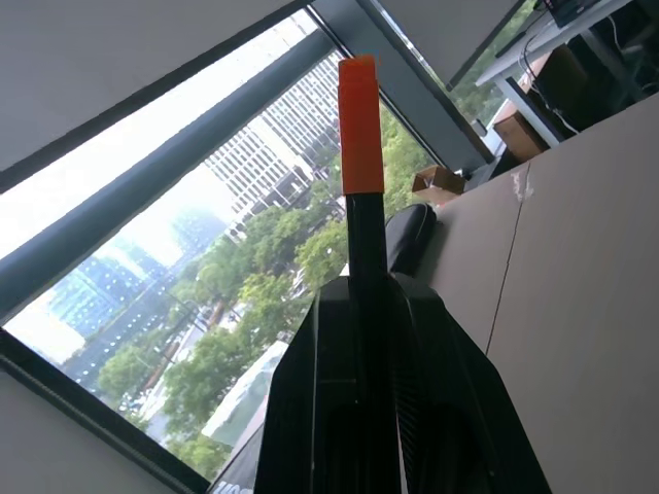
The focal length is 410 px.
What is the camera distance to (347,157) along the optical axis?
0.10 m

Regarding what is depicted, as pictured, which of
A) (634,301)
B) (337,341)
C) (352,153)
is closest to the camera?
(337,341)

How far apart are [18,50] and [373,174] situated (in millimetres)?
1066

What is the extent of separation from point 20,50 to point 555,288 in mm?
1072

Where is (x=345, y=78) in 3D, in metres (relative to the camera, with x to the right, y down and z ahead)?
(0.004, -0.040, 0.096)

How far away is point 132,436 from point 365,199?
39.14 inches

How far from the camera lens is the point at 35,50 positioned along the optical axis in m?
0.86

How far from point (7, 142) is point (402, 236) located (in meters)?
0.86

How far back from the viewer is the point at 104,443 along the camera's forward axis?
0.83m

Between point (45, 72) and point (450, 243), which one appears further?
point (45, 72)

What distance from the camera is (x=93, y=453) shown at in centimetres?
81.2

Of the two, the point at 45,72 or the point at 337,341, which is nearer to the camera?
the point at 337,341

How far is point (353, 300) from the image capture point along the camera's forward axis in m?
0.08

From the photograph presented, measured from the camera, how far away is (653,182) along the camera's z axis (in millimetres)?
366

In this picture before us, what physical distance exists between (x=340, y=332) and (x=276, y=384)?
1.4cm

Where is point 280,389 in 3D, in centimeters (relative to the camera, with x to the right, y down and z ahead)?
(-0.8, 2.3, 6.6)

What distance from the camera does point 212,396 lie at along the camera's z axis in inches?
41.98

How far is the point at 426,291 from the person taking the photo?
82 millimetres

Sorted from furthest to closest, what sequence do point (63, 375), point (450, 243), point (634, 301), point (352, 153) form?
point (63, 375), point (450, 243), point (634, 301), point (352, 153)

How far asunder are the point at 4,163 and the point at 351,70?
41.88 inches

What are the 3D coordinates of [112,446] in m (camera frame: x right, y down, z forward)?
(-0.454, 0.415, 0.839)

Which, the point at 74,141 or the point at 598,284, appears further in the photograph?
the point at 74,141

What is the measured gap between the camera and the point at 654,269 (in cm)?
29.6
